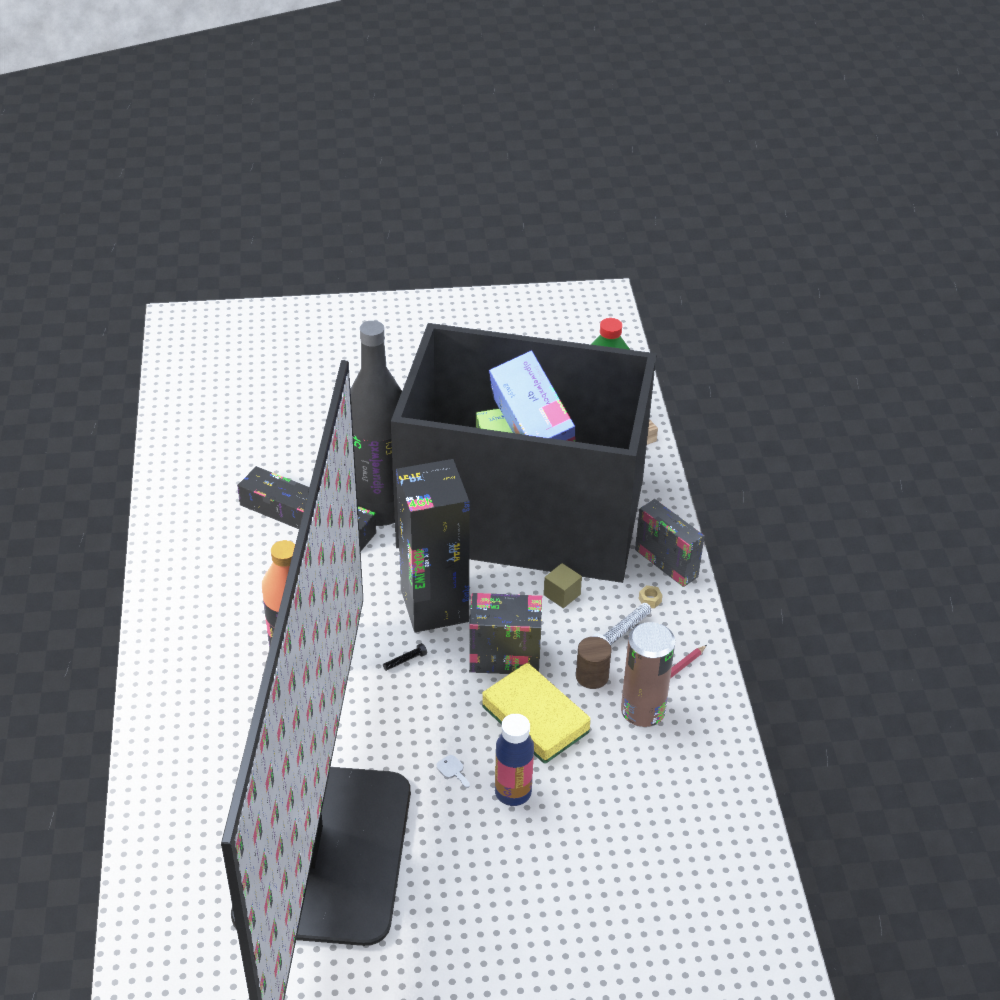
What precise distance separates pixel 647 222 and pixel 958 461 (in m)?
1.014

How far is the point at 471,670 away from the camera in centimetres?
193.3

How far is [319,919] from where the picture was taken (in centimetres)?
167.7

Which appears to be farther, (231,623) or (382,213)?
(382,213)

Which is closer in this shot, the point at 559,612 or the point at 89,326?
the point at 559,612

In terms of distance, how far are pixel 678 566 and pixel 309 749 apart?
643 millimetres

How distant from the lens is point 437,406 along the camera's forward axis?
2159 mm

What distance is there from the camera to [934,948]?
2.423 meters

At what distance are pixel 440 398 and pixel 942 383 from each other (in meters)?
1.619

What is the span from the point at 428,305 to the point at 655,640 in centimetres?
85.7

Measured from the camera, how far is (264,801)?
1345 millimetres

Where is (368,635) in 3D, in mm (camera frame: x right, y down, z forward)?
(-163, 168, 1977)

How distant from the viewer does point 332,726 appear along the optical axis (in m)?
1.712

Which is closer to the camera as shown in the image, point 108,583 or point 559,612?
point 559,612

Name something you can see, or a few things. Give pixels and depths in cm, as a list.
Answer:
- bolt (406, 657): 193.9 cm
- can (647, 674): 180.9 cm

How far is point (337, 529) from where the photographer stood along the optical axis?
5.407ft

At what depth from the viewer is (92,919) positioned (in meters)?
2.435

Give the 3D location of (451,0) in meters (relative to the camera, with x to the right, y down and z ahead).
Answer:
(-0.140, -1.447, 4.619)
